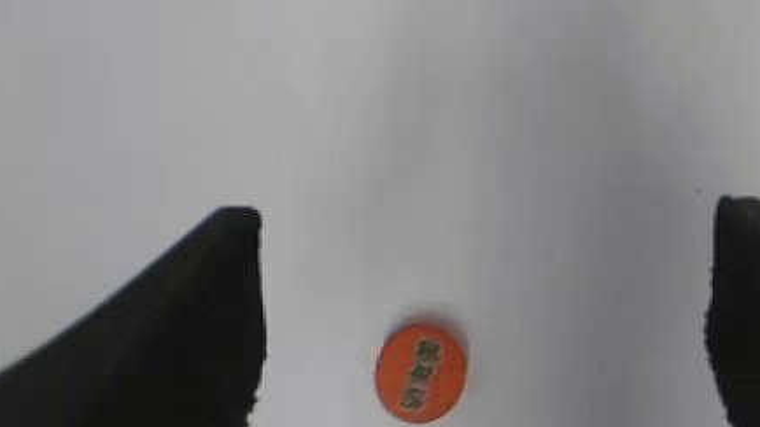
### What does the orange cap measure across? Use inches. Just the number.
1.0

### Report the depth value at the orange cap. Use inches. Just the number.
10.2

